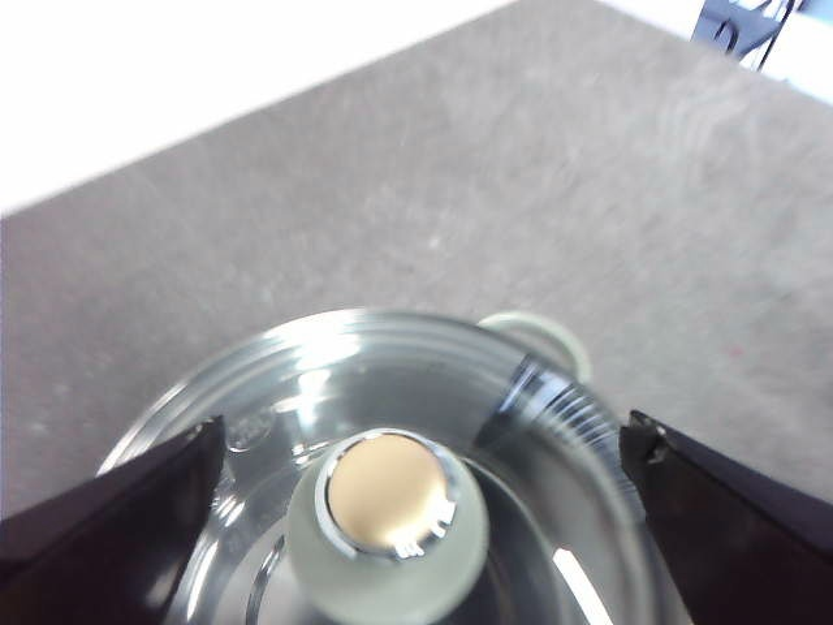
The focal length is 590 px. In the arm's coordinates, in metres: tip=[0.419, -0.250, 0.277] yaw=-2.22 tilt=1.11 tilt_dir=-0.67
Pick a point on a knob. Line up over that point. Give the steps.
Knob: pixel (387, 522)
Spot straight below the gripper: (419, 578)
Gap right in the image ≈ -0.010 m
Gap up in the image ≈ 0.009 m
Image right, in the arm's axes = (cos(yaw), sin(yaw)) = (cos(-2.22), sin(-2.22)) = (-0.605, -0.797)
Image up, in the arm's axes = (-sin(yaw), cos(yaw)) = (0.797, -0.605)
Move = gap right × image right + gap up × image up = -0.010 × (-0.605, -0.797) + 0.009 × (0.797, -0.605) = (0.013, 0.003) m
Target = tip + move = (0.419, -0.250) + (0.013, 0.003) = (0.432, -0.247) m
Length of the move = √(0.013² + 0.003²) = 0.013 m
Lined up to begin with (within 0.02 m)? 0.013 < 0.02, so yes
